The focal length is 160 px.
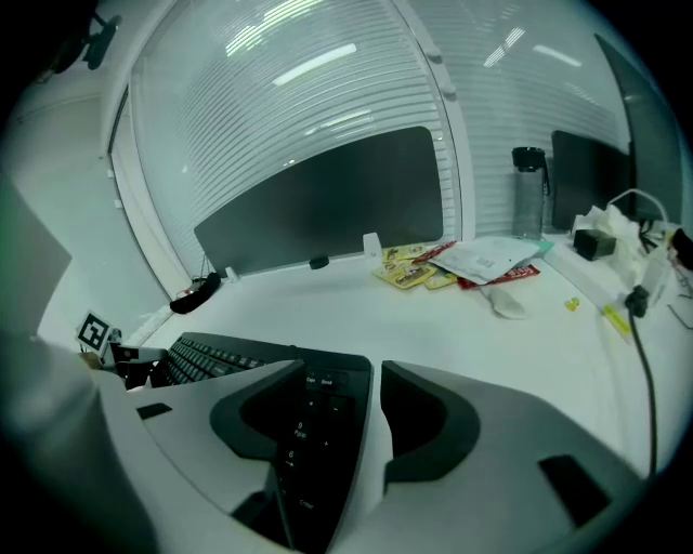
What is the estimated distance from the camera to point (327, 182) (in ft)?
1.040

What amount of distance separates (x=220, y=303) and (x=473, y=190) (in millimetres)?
708

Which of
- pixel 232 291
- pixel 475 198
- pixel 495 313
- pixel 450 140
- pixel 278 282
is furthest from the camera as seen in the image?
pixel 232 291

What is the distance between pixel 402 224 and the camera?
33.1 centimetres

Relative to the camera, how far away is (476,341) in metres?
0.140

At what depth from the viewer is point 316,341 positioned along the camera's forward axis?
8.38 inches

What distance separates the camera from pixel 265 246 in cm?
45.1

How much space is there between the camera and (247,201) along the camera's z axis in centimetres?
38.2

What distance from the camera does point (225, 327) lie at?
0.990 ft

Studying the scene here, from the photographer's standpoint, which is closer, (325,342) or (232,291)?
(325,342)

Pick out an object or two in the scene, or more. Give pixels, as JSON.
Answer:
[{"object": "bottle", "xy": [527, 193]}, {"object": "keyboard", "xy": [216, 364]}]

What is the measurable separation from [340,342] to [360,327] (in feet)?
0.108

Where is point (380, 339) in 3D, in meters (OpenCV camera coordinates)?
(0.042, 0.072, 0.187)

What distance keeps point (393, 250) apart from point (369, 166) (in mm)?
185

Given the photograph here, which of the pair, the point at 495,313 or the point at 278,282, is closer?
the point at 495,313

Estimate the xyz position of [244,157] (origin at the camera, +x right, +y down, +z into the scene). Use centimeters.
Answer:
(-27.6, -33.1, 34.3)

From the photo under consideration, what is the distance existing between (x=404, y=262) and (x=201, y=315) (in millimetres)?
567

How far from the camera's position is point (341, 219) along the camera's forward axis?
0.356 metres
